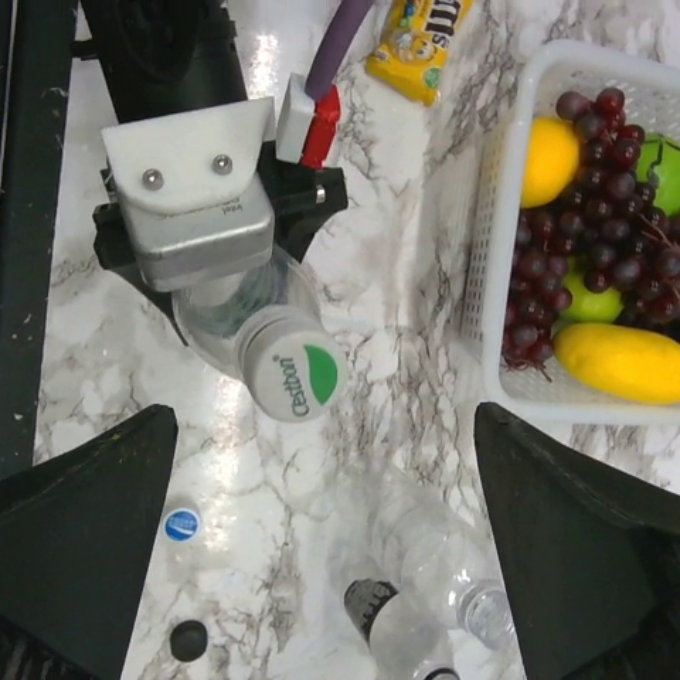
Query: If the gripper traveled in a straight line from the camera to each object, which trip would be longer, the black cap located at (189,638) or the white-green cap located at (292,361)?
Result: the black cap
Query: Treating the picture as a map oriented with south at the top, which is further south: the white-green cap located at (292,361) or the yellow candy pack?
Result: the yellow candy pack
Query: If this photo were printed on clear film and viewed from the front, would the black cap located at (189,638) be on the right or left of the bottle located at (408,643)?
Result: left
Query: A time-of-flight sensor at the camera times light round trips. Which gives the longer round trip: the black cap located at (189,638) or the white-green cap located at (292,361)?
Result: the black cap
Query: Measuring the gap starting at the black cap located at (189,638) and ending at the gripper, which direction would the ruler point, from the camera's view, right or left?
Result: right
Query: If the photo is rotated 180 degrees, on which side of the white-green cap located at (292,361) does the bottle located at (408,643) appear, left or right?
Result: left
